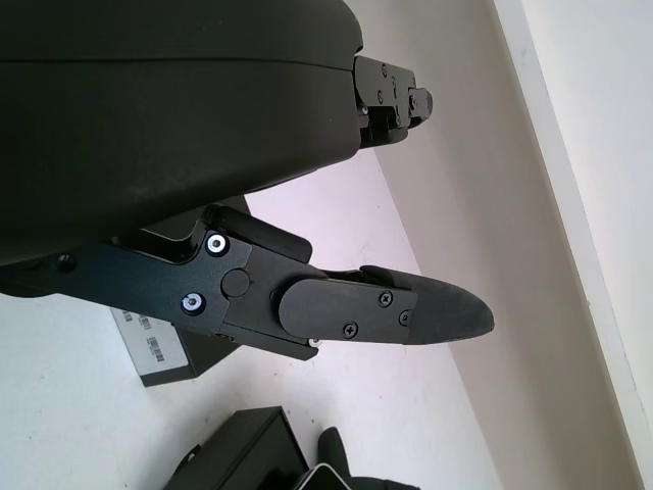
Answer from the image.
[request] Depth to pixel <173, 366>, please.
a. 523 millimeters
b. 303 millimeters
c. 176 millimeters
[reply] c.
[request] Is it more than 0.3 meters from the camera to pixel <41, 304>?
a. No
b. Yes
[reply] a.
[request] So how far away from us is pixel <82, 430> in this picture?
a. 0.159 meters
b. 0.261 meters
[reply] a.
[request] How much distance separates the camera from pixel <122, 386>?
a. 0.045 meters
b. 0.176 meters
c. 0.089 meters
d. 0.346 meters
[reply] b.
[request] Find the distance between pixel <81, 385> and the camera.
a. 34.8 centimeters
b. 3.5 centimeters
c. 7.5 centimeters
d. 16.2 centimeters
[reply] d.
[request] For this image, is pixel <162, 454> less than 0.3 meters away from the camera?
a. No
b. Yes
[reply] b.
